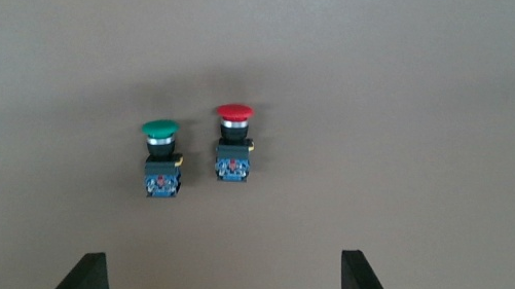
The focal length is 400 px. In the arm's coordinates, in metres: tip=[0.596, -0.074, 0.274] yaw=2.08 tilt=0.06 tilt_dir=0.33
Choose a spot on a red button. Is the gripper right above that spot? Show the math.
Red button: pixel (235, 112)
Where the gripper would land: (240, 128)
Gap right in the image ≈ -0.004 m
Gap up in the image ≈ 0.017 m
Image right, in the arm's axes = (cos(yaw), sin(yaw)) = (cos(2.08), sin(2.08)) = (-0.487, 0.873)
Image up, in the arm's axes = (-sin(yaw), cos(yaw)) = (-0.873, -0.487)
Move = gap right * image right + gap up * image up = -0.004 * (-0.487, 0.873) + 0.017 * (-0.873, -0.487) = (-0.013, -0.012) m
Goal = tip + move = (0.596, -0.074) + (-0.013, -0.012) = (0.583, -0.086) m
Length of the move = sqrt((-0.013)^2 + (-0.012)^2) = 0.018 m
Lined up (within 0.02 m)? 0.018 < 0.02, so yes
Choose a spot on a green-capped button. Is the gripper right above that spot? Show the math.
Green-capped button: pixel (160, 130)
Where the gripper would land: (240, 128)
Gap right in the image ≈ -0.084 m
Gap up in the image ≈ 0.000 m
Image right, in the arm's axes = (cos(yaw), sin(yaw)) = (cos(2.08), sin(2.08)) = (-0.487, 0.873)
Image up, in the arm's axes = (-sin(yaw), cos(yaw)) = (-0.873, -0.487)
Move = gap right * image right + gap up * image up = -0.084 * (-0.487, 0.873) + 0.000 * (-0.873, -0.487) = (0.041, -0.073) m
Goal = tip + move = (0.596, -0.074) + (0.041, -0.073) = (0.637, -0.147) m
Length of the move = sqrt(0.041^2 + (-0.073)^2) = 0.084 m
Lined up (within 0.02 m)? 0.084 >= 0.02, so no
